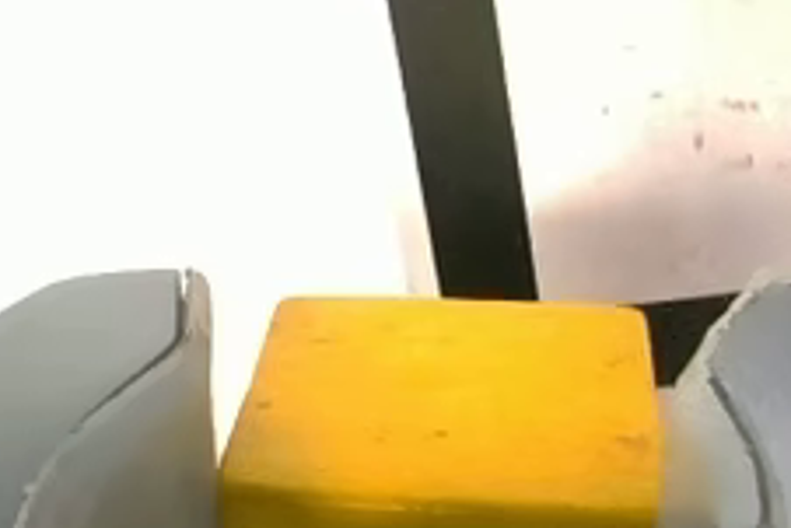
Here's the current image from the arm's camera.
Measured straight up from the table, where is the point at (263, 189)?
The point at (263, 189) is 0.0 centimeters above the table.
